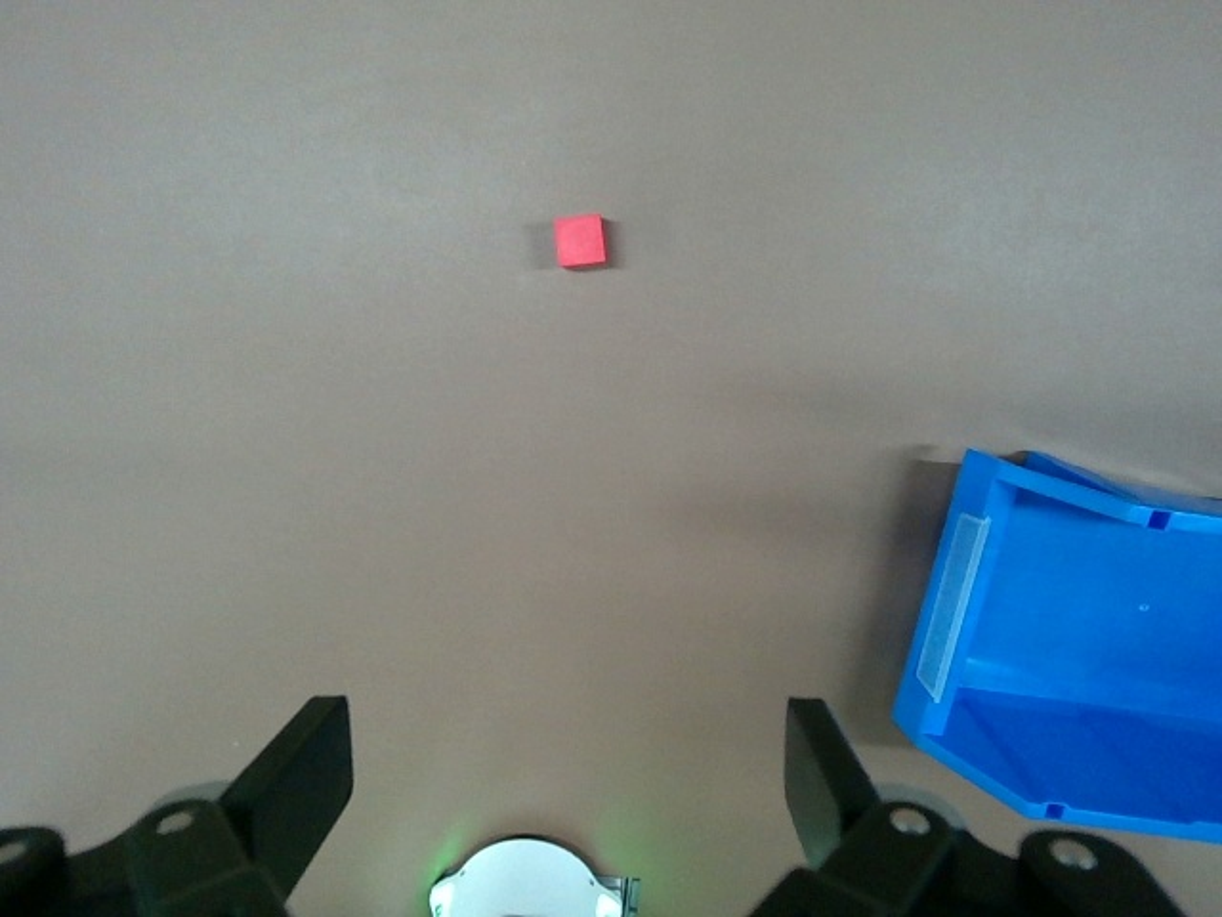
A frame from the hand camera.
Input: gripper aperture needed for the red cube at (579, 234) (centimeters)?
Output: 3.6 cm.
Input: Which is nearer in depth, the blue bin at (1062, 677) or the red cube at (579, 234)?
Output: The red cube.
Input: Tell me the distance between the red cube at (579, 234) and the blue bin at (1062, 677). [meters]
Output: 0.571 m.
